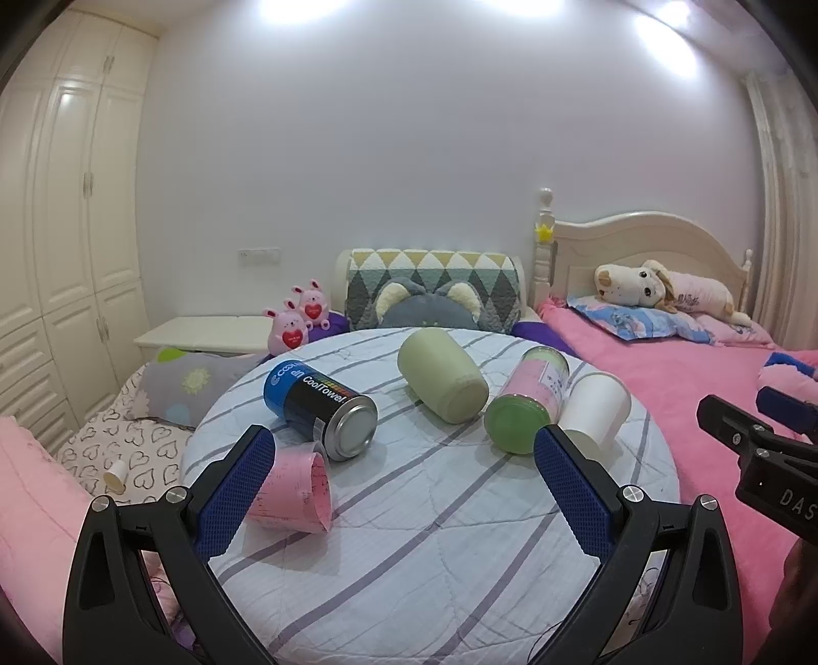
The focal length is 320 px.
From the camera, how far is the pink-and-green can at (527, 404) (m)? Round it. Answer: 0.25 meters
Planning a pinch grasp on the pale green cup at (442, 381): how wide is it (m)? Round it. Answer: 0.07 meters
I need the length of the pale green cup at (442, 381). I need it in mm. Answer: 119 millimeters
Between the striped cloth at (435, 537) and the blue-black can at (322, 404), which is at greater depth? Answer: the blue-black can
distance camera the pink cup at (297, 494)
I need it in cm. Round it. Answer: 17 centimeters
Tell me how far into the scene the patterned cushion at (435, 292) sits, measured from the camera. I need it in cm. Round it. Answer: 108 centimeters
